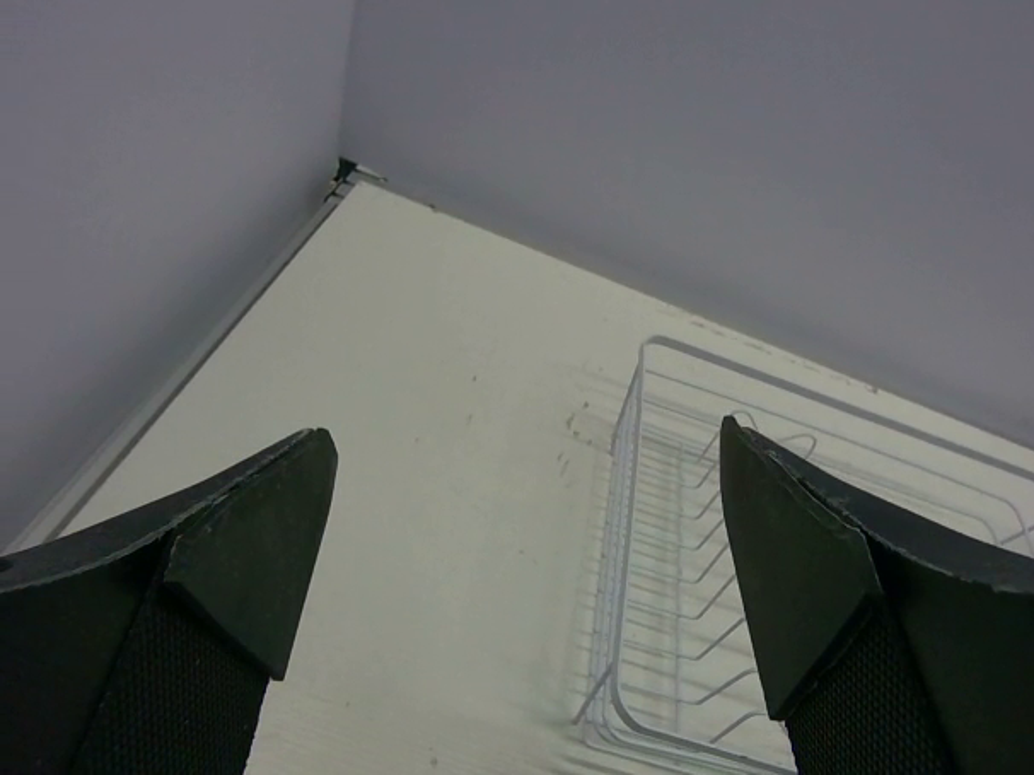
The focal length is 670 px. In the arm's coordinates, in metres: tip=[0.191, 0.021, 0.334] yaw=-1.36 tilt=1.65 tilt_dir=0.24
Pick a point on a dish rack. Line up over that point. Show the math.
Dish rack: pixel (673, 702)
Going straight down, the gripper lands: below the picture
Error right in the picture ≈ 0.201 m
Error up in the picture ≈ 0.087 m
Picture right, in the arm's axes = (cos(yaw), sin(yaw)) = (cos(-1.36), sin(-1.36)) = (0.209, -0.978)
Picture up, in the arm's axes = (-sin(yaw), cos(yaw)) = (0.978, 0.209)
Move = error right × picture right + error up × picture up = 0.201 × (0.209, -0.978) + 0.087 × (0.978, 0.209) = (0.127, -0.178) m
Goal = tip + move = (0.191, 0.021) + (0.127, -0.178) = (0.318, -0.157) m
Distance to move = √(0.127² + (-0.178)²) = 0.219 m
Lined up to begin with (within 0.02 m)? 0.219 ≥ 0.02, so no
